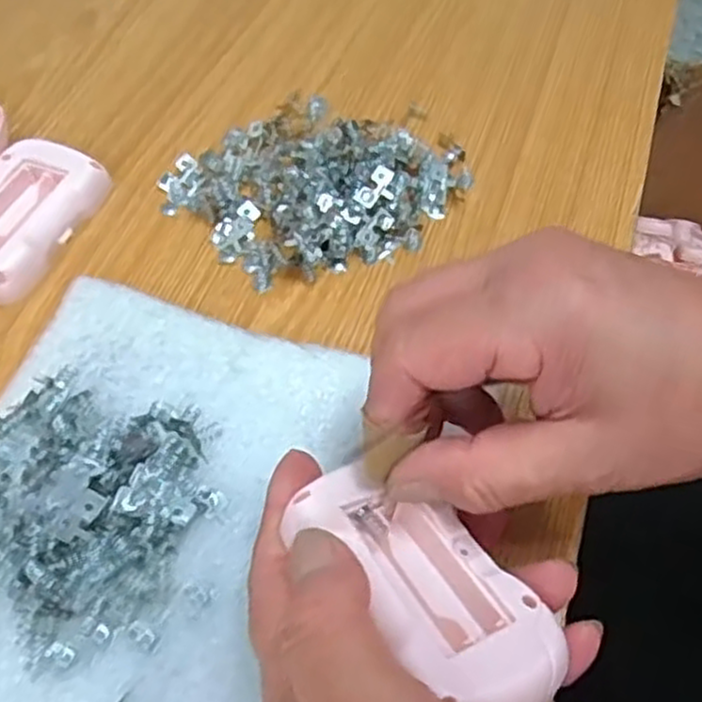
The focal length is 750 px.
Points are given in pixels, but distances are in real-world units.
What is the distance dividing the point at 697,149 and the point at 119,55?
85.9 cm

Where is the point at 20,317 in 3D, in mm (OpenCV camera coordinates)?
(-141, -16, 340)

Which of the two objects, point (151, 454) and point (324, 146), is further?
point (324, 146)

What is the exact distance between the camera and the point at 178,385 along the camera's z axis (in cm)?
31.0

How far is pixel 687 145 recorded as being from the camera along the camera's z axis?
1.009 meters

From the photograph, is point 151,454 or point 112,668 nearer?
point 112,668

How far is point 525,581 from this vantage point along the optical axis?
227mm

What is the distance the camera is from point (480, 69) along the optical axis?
0.424m

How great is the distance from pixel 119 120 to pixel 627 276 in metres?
0.310

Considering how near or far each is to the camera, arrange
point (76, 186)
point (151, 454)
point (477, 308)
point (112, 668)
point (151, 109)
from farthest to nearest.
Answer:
point (151, 109) → point (76, 186) → point (151, 454) → point (112, 668) → point (477, 308)

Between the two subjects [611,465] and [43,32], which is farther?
[43,32]

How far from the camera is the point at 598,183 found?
374 mm

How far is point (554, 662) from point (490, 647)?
1.8cm

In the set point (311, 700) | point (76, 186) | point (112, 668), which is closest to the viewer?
point (311, 700)

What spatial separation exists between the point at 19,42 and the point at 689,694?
527 millimetres

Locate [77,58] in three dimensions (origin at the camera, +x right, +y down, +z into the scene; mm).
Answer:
(-156, -170, 436)

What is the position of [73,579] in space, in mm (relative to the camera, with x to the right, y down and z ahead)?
(-88, 72, 260)

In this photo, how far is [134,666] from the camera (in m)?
0.254

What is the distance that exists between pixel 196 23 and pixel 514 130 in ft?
0.697

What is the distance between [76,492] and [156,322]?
0.084m

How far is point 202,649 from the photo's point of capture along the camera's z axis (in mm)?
258

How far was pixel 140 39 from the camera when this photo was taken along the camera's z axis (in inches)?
17.80

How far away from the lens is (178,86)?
43.0 centimetres
